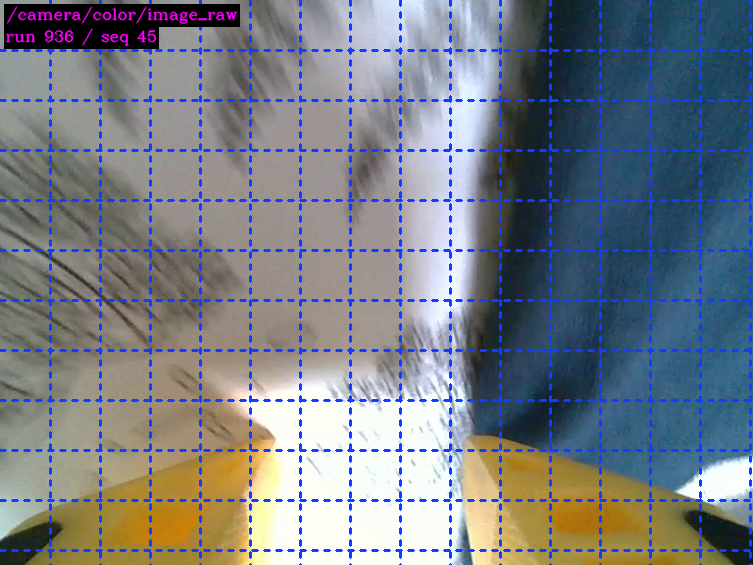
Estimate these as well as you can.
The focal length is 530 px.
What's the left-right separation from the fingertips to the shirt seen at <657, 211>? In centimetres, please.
right 4.8
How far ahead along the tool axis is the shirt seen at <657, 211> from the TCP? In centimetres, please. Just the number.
1.6
